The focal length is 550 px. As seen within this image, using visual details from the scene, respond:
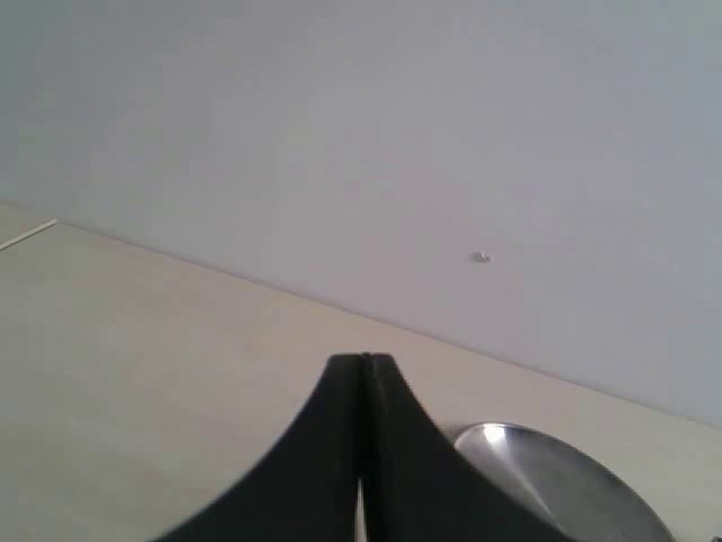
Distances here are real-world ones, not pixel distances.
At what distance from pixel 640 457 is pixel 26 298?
0.66 metres

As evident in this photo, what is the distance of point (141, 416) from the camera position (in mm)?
441

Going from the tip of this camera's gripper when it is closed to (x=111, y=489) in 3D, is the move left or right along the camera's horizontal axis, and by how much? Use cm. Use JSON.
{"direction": "left", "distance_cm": 16.5}

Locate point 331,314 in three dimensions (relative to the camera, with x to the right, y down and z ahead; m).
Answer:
(-0.036, 0.087, 0.707)

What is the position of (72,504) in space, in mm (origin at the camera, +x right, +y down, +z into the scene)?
(-179, 161, 351)

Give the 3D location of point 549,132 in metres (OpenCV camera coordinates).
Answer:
(0.215, -0.128, 0.629)

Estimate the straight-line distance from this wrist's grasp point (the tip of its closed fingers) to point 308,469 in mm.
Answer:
47

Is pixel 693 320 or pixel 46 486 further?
pixel 693 320

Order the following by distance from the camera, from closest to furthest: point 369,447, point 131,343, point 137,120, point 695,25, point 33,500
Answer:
1. point 369,447
2. point 33,500
3. point 131,343
4. point 695,25
5. point 137,120

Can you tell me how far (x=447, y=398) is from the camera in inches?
23.78

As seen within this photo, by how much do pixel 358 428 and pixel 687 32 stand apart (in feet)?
2.12

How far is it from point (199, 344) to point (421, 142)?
330mm

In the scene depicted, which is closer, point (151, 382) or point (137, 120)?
point (151, 382)

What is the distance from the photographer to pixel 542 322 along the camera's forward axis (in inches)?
28.05

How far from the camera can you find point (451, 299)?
0.71 m

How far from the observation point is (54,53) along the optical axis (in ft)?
2.11

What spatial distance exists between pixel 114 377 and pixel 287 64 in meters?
0.37

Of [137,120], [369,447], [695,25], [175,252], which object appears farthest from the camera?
[175,252]

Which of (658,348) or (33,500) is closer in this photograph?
(33,500)

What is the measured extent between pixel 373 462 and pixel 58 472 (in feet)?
1.20

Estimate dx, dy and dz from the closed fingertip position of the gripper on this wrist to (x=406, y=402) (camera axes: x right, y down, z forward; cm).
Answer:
(0.6, -0.5, -2.5)

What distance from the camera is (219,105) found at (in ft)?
2.13

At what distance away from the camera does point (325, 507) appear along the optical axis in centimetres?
6.4

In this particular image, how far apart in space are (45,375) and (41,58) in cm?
39.2

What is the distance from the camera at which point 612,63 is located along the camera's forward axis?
1.962 ft

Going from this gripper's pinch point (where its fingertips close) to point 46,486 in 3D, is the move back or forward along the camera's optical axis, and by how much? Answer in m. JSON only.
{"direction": "forward", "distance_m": 0.238}

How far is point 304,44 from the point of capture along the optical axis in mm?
616
